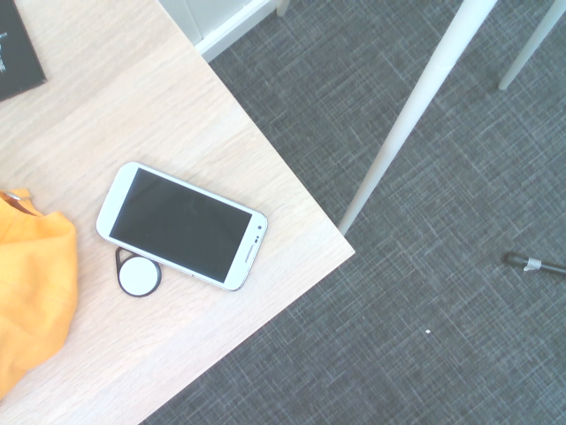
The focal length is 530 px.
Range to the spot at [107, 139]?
The spot at [107, 139] is at a depth of 45.0 centimetres.
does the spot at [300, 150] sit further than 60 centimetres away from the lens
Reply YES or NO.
YES
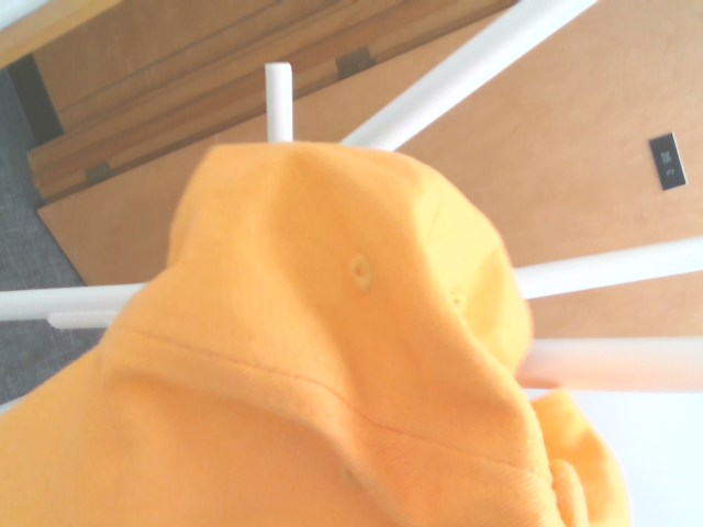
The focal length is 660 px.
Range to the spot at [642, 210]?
The spot at [642, 210] is at a depth of 157.0 centimetres.
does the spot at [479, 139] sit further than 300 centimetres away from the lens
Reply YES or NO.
NO
